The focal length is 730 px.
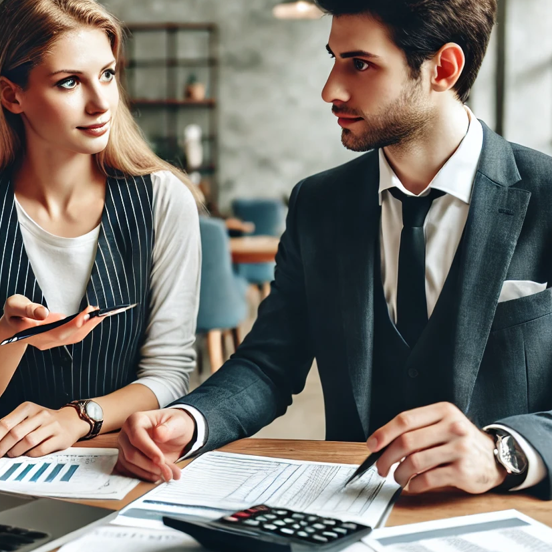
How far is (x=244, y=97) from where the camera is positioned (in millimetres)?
8203

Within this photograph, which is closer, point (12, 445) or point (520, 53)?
point (12, 445)

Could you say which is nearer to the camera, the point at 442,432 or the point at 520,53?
the point at 442,432

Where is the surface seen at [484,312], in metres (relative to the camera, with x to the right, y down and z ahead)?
(0.35, 0.06, 1.25)

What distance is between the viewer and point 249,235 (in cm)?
719

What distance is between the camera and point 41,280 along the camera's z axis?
1.60 meters

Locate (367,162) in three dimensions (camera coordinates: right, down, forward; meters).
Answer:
(0.19, -0.23, 1.49)

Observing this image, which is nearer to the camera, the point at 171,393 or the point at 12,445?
the point at 12,445

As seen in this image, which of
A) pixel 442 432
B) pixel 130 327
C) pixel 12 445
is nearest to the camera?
pixel 442 432

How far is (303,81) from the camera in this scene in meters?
8.14

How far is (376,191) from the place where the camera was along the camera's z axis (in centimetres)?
143

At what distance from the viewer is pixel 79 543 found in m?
0.79

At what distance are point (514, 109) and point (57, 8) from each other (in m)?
5.95

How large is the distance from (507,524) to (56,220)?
1.18 m

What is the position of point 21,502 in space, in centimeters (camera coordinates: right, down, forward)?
(-31, 27, 88)

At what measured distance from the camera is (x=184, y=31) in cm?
814

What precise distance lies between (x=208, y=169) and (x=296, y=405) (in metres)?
4.67

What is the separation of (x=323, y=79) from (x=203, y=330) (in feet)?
16.1

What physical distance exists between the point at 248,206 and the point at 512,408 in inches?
233

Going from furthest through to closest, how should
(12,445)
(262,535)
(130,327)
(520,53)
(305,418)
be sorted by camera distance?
(520,53), (305,418), (130,327), (12,445), (262,535)

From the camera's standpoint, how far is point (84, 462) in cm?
107

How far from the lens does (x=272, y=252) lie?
4420mm

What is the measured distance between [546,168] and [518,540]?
0.73 meters
